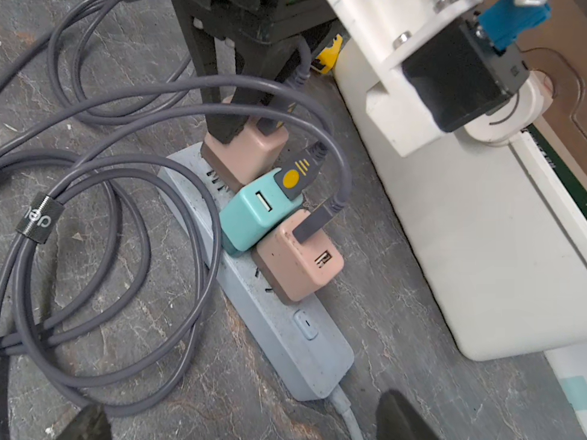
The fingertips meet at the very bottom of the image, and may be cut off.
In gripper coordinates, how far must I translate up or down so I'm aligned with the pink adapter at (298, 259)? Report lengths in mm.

38 millimetres down

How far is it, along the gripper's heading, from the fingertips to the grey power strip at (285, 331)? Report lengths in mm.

130 millimetres

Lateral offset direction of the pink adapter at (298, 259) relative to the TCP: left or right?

right

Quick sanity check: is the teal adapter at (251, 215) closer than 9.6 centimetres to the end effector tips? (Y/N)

N

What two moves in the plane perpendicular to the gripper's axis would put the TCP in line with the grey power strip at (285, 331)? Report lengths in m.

0.029 metres to the right, 0.090 metres down

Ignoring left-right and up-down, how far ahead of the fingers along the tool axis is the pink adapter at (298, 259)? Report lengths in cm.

12.7 centimetres

